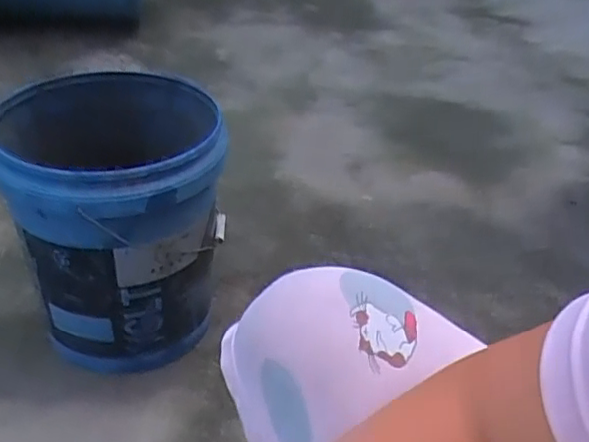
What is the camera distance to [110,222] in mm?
745

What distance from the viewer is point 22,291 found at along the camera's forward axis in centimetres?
106.5

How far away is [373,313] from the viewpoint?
38.4 centimetres

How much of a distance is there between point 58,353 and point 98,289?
19.4cm

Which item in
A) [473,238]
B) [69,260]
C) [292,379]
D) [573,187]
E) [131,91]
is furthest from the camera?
[573,187]

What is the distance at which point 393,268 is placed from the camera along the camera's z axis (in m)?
1.268

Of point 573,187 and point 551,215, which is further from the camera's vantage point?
point 573,187

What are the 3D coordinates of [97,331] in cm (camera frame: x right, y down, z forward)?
(-28.7, 16.2, 89.4)

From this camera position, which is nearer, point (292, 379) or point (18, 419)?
point (292, 379)

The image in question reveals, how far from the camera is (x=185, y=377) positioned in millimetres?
962

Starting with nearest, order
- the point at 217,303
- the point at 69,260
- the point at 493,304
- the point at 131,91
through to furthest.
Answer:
1. the point at 69,260
2. the point at 131,91
3. the point at 217,303
4. the point at 493,304

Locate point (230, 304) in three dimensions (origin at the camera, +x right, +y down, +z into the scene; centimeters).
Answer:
(-11.6, 15.0, 110.6)

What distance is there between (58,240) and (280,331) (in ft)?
1.612

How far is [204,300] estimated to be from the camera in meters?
1.007

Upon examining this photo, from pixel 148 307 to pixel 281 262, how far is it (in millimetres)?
423

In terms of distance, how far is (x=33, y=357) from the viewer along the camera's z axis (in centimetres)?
95.9

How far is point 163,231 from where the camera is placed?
82.4 centimetres

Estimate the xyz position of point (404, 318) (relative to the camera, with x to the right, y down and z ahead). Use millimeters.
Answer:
(70, 62, 394)

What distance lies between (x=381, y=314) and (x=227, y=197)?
3.052ft

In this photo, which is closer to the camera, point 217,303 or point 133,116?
point 133,116

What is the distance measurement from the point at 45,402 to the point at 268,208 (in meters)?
0.625

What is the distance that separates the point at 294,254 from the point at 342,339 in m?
0.927

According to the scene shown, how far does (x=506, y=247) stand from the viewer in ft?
4.330
